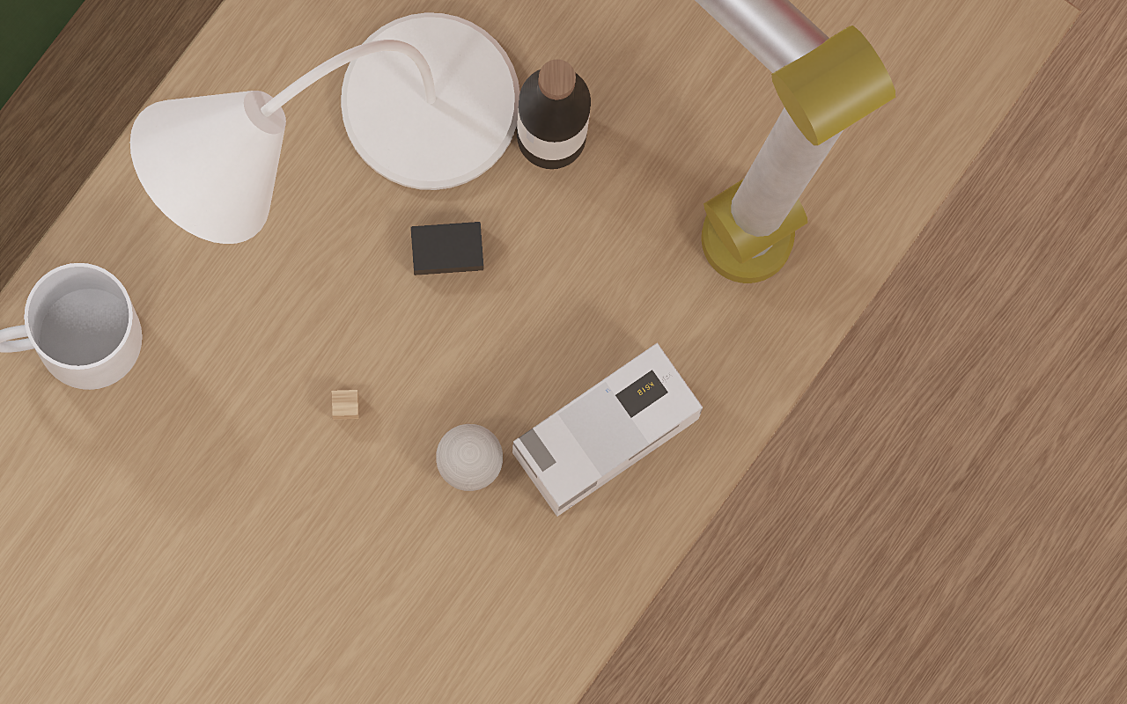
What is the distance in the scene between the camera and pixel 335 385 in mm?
3840

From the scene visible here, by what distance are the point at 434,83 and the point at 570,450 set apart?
1.145 feet

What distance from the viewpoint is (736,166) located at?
3877 millimetres

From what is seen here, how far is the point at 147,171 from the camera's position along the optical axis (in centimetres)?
352.4

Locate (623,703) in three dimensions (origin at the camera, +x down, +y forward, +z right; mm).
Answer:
(362, 4642, 62)

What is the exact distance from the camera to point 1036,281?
4720 millimetres

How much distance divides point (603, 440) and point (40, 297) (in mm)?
486

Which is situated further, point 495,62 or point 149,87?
point 149,87

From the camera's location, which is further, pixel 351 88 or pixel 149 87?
pixel 149 87

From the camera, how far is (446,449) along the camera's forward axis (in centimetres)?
378.4

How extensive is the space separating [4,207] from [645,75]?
105.3 centimetres

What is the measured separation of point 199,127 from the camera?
138.44 inches

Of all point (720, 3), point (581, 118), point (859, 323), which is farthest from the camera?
point (859, 323)

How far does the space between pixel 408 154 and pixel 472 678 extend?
1.479 feet

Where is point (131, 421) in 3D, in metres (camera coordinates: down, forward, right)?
(0.060, 3.831, -0.367)

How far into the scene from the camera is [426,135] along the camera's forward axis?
385.7 cm

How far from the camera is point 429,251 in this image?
383.6 centimetres
